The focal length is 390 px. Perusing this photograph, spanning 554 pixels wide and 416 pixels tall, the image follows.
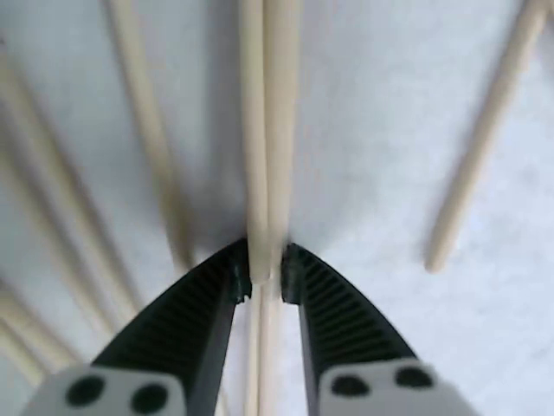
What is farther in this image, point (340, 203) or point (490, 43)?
point (340, 203)

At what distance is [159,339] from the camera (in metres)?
0.092

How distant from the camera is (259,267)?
0.134 meters

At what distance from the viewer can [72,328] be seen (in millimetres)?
156

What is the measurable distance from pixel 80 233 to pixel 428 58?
127 millimetres

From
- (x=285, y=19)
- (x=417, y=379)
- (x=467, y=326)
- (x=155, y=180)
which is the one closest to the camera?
(x=417, y=379)

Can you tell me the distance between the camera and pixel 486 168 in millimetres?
125

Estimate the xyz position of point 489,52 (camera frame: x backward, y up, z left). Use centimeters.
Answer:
(-10.9, 4.4, -5.7)

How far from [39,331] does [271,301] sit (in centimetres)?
9.3

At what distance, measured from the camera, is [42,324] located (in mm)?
154

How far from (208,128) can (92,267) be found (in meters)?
0.071

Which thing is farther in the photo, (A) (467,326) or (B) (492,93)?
(A) (467,326)

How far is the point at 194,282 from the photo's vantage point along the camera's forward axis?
4.40 inches

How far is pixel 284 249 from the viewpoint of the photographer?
5.31 inches

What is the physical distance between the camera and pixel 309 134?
11.9cm

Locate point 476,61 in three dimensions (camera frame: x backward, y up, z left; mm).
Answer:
(-111, 41, -54)

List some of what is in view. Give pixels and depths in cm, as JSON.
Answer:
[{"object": "white table", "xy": [372, 113], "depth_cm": 11.6}]

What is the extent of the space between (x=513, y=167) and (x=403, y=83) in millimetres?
47
